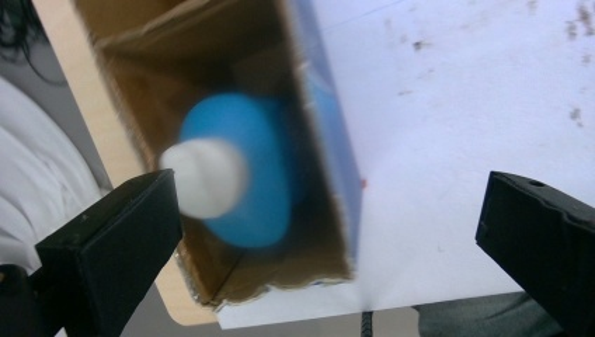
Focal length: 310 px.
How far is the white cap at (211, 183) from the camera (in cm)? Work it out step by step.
Real size ≈ 3.2 cm
Edge pixels: (191, 140), (225, 211)
Size in the image = sqrt((225 - 191)^2 + (211 - 140)^2) = 79 px
Depth = focal length * real size / size in the image = 310 * 3.2 / 79 = 12.6 cm
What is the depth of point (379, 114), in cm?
28.4
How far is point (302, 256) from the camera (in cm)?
17.5
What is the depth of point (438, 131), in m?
0.277
